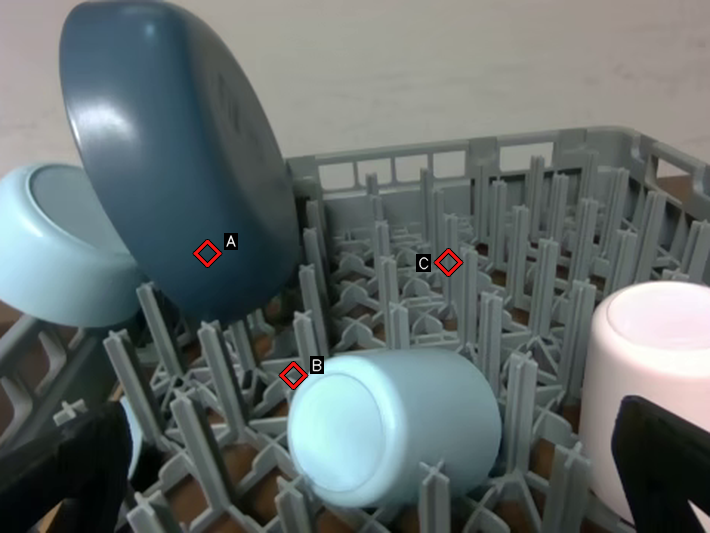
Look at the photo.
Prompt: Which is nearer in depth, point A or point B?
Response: Point A

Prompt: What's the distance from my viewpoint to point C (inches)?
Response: Around 15.1 inches

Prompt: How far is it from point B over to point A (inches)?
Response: Around 5.2 inches

